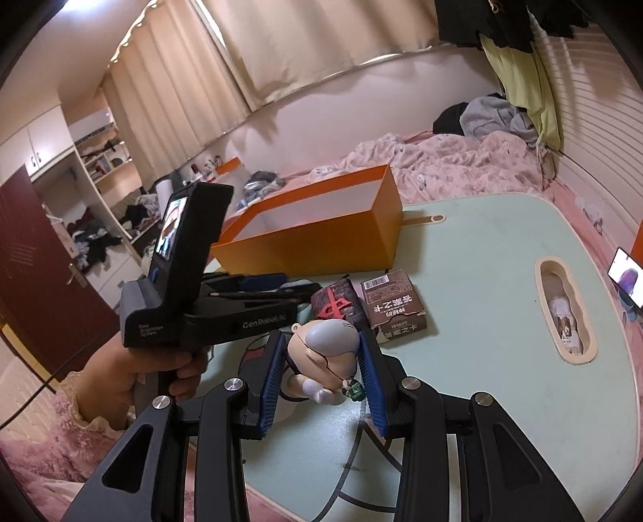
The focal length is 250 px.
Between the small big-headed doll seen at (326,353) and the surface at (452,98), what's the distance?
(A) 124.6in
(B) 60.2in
(B) 60.2in
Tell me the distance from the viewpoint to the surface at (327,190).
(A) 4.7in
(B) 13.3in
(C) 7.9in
(B) 13.3in
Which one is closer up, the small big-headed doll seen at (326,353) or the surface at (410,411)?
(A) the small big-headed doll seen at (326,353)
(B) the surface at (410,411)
(B) the surface at (410,411)
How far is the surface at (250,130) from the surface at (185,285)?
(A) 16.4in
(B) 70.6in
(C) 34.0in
(B) 70.6in
